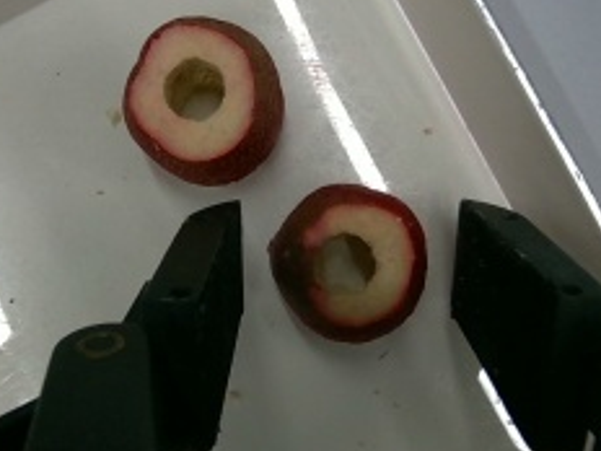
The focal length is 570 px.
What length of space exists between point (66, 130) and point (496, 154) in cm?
9.1

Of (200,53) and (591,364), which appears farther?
(200,53)

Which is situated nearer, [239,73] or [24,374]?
[239,73]

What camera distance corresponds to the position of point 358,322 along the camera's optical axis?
0.326 ft

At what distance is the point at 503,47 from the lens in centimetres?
10.1

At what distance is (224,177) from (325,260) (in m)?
0.03

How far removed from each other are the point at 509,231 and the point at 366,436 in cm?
5.6

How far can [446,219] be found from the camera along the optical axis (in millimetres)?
116

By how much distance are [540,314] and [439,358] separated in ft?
0.15

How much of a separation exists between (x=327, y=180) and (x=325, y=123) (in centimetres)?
1.2

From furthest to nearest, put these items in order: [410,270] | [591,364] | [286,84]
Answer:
[286,84]
[410,270]
[591,364]

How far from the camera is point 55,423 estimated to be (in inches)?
2.12

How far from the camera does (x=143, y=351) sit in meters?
0.07

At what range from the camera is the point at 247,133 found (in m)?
0.10

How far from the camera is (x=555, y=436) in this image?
0.07 m

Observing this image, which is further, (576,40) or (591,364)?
(576,40)

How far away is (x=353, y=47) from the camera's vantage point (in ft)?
0.39

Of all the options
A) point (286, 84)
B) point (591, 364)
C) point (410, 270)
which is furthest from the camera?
point (286, 84)

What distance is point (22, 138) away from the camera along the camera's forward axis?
0.12 metres

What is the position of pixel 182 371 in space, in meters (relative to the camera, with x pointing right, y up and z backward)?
(-0.015, -0.018, -0.070)

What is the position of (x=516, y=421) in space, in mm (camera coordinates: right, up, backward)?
(30, -27, -78)

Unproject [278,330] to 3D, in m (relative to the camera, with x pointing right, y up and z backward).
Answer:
(-0.005, -0.022, -0.117)
